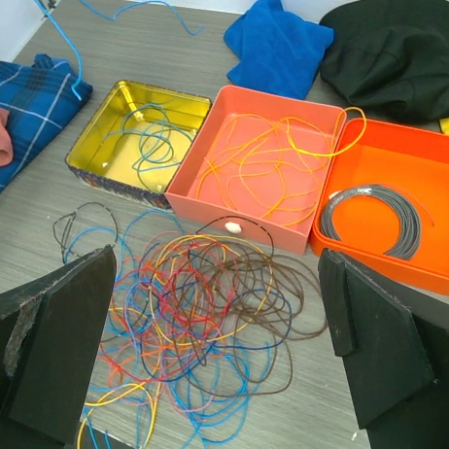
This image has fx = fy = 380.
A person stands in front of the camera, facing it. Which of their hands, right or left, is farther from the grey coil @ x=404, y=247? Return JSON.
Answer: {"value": "right"}
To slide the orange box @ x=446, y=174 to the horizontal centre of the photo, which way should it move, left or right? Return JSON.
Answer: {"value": "left"}
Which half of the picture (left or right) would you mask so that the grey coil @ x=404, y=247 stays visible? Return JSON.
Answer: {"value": "left"}
